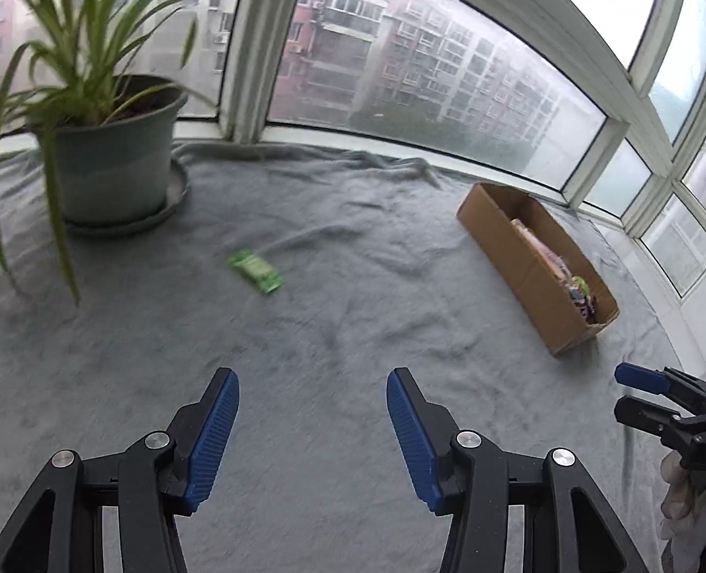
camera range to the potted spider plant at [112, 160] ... 18.8 cm
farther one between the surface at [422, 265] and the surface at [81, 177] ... The surface at [422, 265]
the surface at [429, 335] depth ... 29.4 cm
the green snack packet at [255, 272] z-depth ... 26.9 cm
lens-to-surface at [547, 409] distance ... 28.6 cm
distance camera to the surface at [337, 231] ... 34.0 cm
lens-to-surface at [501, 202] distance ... 48.9 cm
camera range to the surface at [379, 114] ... 48.2 cm
